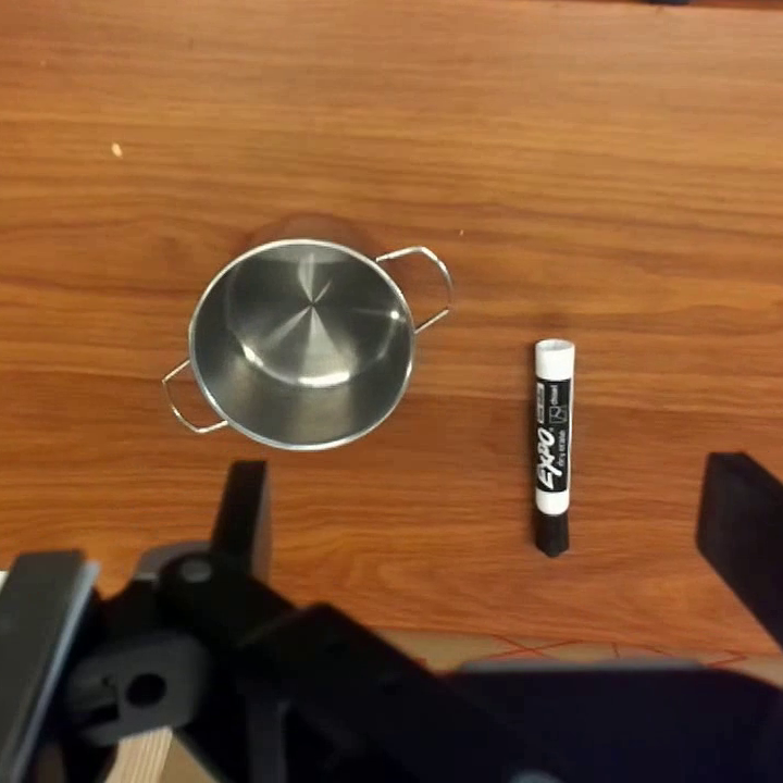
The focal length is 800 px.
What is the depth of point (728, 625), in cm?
46.8
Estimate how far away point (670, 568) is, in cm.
45.5
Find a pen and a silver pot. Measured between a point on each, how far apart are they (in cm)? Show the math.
Pen: at (555, 445), depth ≈ 41.0 cm
Silver pot: at (305, 346), depth ≈ 41.2 cm
Difference across the image ≈ 13.8 cm
Depth difference = 41.2 − 41.0 = 0.2 cm
Total distance = √(difference across the image² + depth difference²) = √(13.8² + 0.2²) = 13.8 cm
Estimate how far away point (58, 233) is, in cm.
39.7
